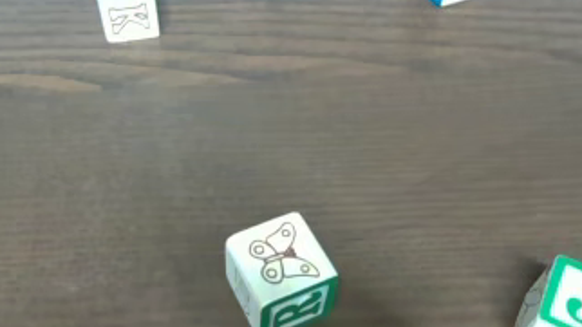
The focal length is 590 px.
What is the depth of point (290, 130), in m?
0.28
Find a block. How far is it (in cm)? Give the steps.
Position in the image: (281, 271)
Edges: (259, 225), (303, 324)
Apparent size = √((303 − 259)² + (324 − 225)²) = 108 px
Physical size ≈ 3.9 cm
Distance = focal length × physical size / apparent size = 590 × 3.9 / 108 = 21.3 cm
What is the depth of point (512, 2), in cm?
34.4
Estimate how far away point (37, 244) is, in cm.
24.1
